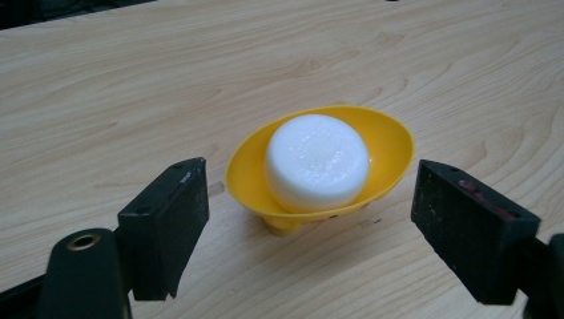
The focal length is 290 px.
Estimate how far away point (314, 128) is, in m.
0.186
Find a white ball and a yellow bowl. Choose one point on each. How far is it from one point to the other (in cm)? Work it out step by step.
White ball: at (318, 160), depth ≈ 17.3 cm
Yellow bowl: at (386, 136), depth ≈ 20.6 cm
Difference in the image plane ≈ 5.5 cm
Depth difference = 20.6 - 17.3 = 3.3 cm
Total distance = sqrt(difference in the image plane^2 + depth difference^2) = sqrt(5.5^2 + 3.3^2) = 6.4 cm
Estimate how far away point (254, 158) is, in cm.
19.2
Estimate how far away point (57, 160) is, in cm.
23.3
